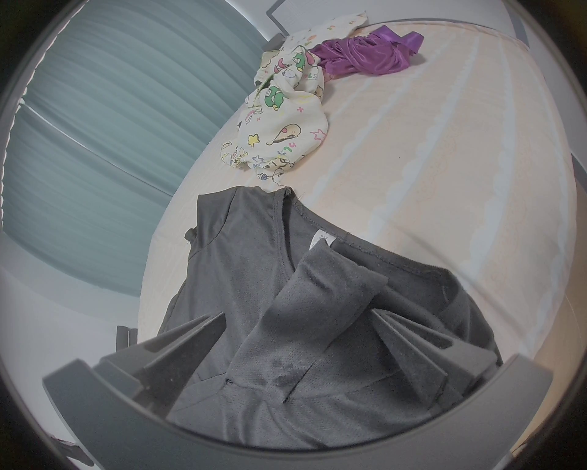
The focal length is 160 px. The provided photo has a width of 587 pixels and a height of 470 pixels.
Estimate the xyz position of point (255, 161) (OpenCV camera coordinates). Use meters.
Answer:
(-0.056, -0.109, 0.219)

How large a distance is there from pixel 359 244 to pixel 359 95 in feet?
0.85

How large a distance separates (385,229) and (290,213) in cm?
10.0

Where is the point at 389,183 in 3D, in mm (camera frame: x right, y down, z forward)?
(87, -46, 126)

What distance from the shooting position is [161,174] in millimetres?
1137

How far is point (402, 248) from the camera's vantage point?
0.10 m

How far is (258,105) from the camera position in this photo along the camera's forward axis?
26.0cm

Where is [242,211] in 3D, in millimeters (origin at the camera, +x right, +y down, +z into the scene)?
(-75, -35, 229)

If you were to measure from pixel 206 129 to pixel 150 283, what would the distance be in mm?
1303

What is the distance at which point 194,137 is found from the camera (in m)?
1.13

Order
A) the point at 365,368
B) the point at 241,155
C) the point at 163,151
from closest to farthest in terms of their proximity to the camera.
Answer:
the point at 365,368
the point at 241,155
the point at 163,151

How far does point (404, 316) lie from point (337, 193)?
122 mm

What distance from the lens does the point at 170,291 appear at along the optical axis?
347mm

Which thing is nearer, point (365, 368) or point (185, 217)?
point (365, 368)

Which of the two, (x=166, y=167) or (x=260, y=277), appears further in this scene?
(x=166, y=167)

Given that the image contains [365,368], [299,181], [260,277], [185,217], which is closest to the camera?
[365,368]

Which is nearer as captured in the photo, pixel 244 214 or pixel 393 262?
pixel 393 262

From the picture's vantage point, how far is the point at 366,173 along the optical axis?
144 millimetres

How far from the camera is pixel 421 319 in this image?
0.07 metres

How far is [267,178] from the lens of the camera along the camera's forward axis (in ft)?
0.78

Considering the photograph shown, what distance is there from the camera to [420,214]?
0.10m

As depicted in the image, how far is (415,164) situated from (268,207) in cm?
16.1

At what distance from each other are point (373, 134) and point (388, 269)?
0.15 meters
